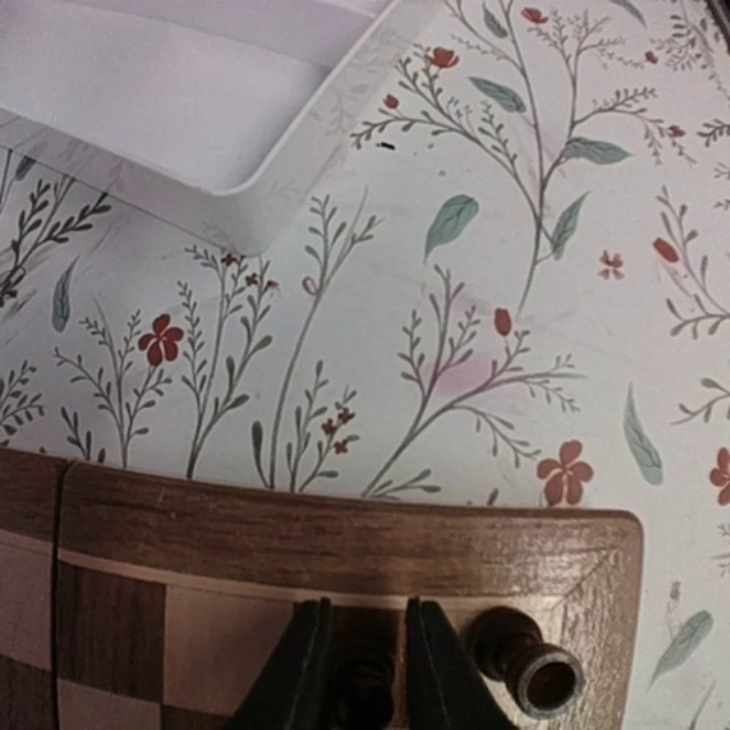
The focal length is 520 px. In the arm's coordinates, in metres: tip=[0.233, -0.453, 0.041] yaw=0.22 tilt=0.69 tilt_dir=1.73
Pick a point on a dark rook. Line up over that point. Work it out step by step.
Dark rook: at (537, 666)
Where the gripper would land: (368, 607)
Error right in the image ≈ 0.028 m
Error up in the image ≈ -0.005 m
Image right, in the arm's axes = (cos(yaw), sin(yaw)) = (cos(0.22), sin(0.22)) = (0.976, 0.218)
Image up, in the arm's axes = (-sin(yaw), cos(yaw)) = (-0.218, 0.976)
Move = error right * image right + error up * image up = 0.028 * (0.976, 0.218) + (-0.005) * (-0.218, 0.976) = (0.028, 0.001) m
Goal = tip + move = (0.233, -0.453) + (0.028, 0.001) = (0.261, -0.452) m
Length of the move = sqrt(0.028^2 + 0.001^2) = 0.028 m
Lined up to begin with (within 0.02 m)? 0.028 >= 0.02, so no
